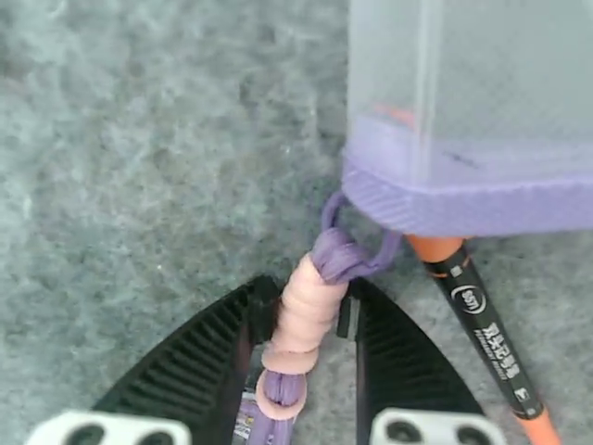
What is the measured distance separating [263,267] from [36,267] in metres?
0.062

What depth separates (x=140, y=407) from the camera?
0.078 metres

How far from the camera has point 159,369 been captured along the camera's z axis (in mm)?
87

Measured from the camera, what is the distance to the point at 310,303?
0.102m

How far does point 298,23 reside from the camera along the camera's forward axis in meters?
0.088

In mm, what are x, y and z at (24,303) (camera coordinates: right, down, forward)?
(-80, 23, 120)

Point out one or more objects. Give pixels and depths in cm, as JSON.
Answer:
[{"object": "orange pen", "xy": [482, 324], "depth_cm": 11.4}]

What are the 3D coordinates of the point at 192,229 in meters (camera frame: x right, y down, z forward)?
(-0.030, 0.002, 0.110)

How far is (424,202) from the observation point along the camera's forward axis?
68 millimetres

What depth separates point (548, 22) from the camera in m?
0.087

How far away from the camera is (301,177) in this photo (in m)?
0.104

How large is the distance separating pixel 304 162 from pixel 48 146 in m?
0.060

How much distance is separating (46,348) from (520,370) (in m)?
0.143

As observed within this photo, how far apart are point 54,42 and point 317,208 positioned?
2.70 inches

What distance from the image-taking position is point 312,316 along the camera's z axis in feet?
0.339

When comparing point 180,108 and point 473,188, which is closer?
point 473,188

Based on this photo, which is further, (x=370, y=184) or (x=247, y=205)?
(x=247, y=205)

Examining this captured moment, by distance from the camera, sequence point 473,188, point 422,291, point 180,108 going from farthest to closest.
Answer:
point 422,291, point 180,108, point 473,188
